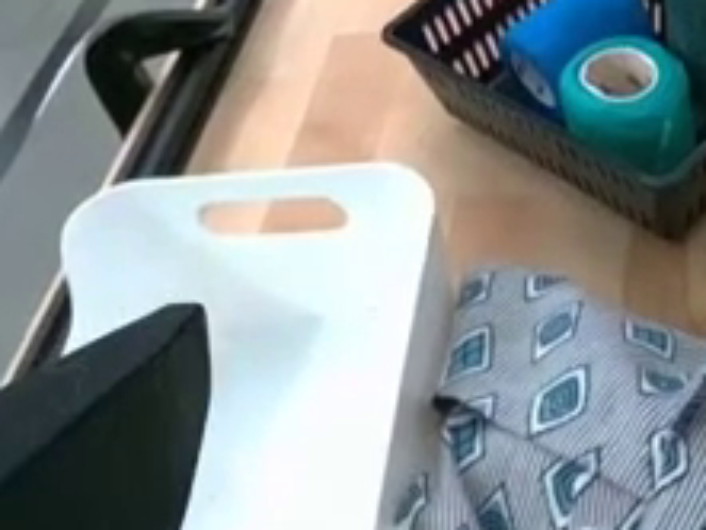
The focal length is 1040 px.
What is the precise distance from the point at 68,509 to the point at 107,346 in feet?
0.066

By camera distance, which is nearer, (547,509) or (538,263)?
(547,509)

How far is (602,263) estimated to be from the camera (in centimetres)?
38.7

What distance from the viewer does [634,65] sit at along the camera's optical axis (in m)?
0.380

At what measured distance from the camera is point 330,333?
39.2 centimetres

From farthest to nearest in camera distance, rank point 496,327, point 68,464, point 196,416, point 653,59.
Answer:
1. point 653,59
2. point 496,327
3. point 196,416
4. point 68,464

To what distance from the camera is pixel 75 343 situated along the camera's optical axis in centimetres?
36.8

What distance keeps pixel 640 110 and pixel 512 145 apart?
0.251 feet

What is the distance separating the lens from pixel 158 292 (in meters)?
0.386

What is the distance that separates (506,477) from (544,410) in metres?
0.020

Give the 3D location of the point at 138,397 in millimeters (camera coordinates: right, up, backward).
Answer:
(-17, -11, -89)

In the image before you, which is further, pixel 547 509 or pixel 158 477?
pixel 547 509

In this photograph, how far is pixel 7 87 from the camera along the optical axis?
211.0cm

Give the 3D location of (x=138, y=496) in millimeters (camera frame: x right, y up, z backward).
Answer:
(-18, -19, -91)

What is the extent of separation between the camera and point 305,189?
35.2 cm

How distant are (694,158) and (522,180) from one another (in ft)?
0.302

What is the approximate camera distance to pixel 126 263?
0.377 metres

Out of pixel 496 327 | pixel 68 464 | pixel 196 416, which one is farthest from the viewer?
pixel 496 327

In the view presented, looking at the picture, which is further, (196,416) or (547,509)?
(547,509)

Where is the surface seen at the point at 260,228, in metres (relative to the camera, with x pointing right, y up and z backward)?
(-0.033, 0.014, -0.384)

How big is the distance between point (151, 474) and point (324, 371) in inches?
11.55

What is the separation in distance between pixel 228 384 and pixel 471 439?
5.46 inches

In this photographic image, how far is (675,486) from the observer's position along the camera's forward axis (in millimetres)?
239
